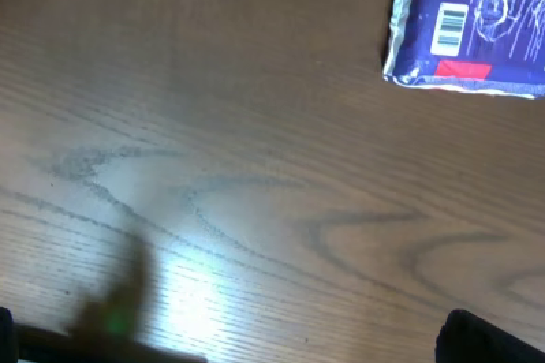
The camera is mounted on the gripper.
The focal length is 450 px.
[request] which way to nudge the arm for the barcode near (454, 11), left or right
A) left
B) right
[reply] B
[request] Need the vertical delta between the gripper's pointing axis and the barcode near (454, 11) in tool coordinates.
A) 4.2 cm down
B) 4.2 cm up
[reply] B
[request] Quick check: fingertips to the barcode near (454, 11), along the approach axis, how far?
A) 24.0 cm
B) 61.9 cm
C) 38.5 cm
D) 14.9 cm
[reply] A
